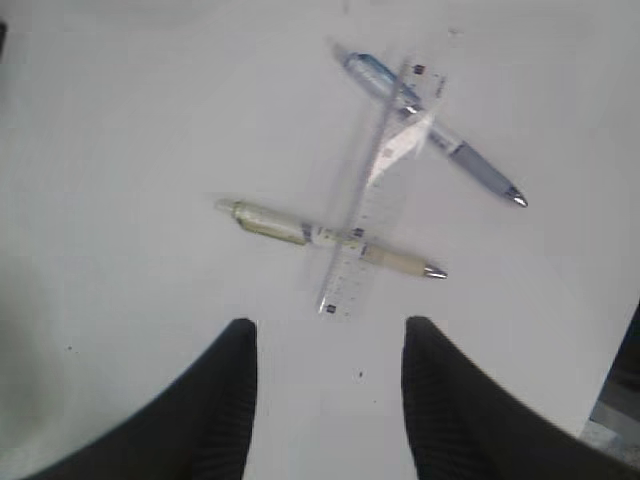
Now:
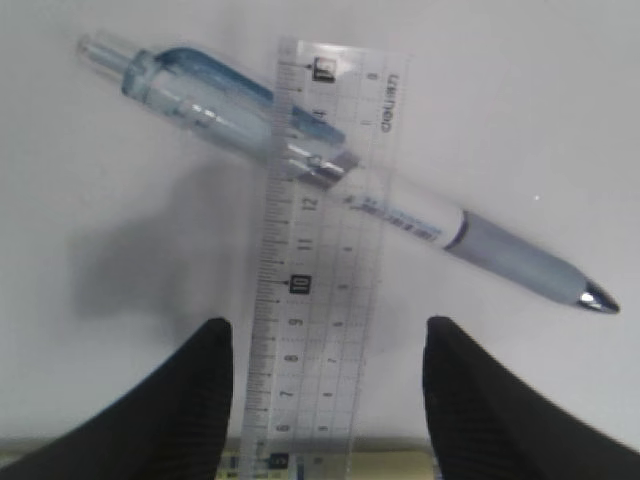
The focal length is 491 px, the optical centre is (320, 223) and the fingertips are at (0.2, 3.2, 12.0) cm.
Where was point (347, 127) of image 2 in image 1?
[421, 94]
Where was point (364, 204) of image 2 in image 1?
[420, 126]
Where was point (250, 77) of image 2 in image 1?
[390, 68]
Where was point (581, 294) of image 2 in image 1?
[507, 189]
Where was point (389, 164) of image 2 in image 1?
[434, 112]
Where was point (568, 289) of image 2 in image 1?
[501, 186]
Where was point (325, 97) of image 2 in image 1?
[416, 80]
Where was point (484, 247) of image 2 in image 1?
[466, 156]
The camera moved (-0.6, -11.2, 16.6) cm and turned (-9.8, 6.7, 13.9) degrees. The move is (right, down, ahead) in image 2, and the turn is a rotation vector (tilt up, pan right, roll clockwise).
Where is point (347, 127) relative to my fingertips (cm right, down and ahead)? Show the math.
Match in image 1: (421, 94)
Lens distortion: small
With the camera's turn undone = (421, 94) rotated by (9.8, -6.7, -13.9) degrees = (321, -13)
Parallax in y = -13 - 127 = -140 px
Pixels from centre = -13 - 223 = -236 px
Depth = (focal length * move down - pixels from centre * move ahead) / parallax = (491 * (-11.2) - (-236) * 16.6) / (-140) = (-5499.2 - (-3917.6)) / (-140) = -1581.6 / (-140) = 11.3 cm
Right of the camera = (x - centre x) * depth / focal length = (347 - 320) * 11.3 / 491 = 0.6 cm
Down from the camera = (y - centre y) * depth / focal length = (127 - 223) * 11.3 / 491 = -2.2 cm
Offset = (right, down, depth) - fingertips = (0.6, -2.2, 11.3) - (0.2, 3.2, 12.0) = (0.4, -5.4, -0.7) cm
Would the fingertips close on that exact spot? no
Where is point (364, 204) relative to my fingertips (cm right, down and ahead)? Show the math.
Match in image 1: (420, 126)
Lens distortion: small
With the camera's turn undone = (420, 126) rotated by (9.8, -6.7, -13.9) degrees = (328, 22)
Parallax in y = 22 - 204 = -182 px
Pixels from centre = 22 - 223 = -201 px
Depth = (focal length * move down - pixels from centre * move ahead) / parallax = (491 * (-11.2) - (-201) * 16.6) / (-182) = (-5499.2 - (-3336.6)) / (-182) = -2162.6 / (-182) = 11.9 cm
Right of the camera = (x - centre x) * depth / focal length = (364 - 320) * 11.9 / 491 = 1.1 cm
Down from the camera = (y - centre y) * depth / focal length = (204 - 223) * 11.9 / 491 = -0.5 cm
Offset = (right, down, depth) - fingertips = (1.1, -0.5, 11.9) - (0.2, 3.2, 12.0) = (0.9, -3.7, -0.1) cm
Would the fingertips close on that exact spot? no
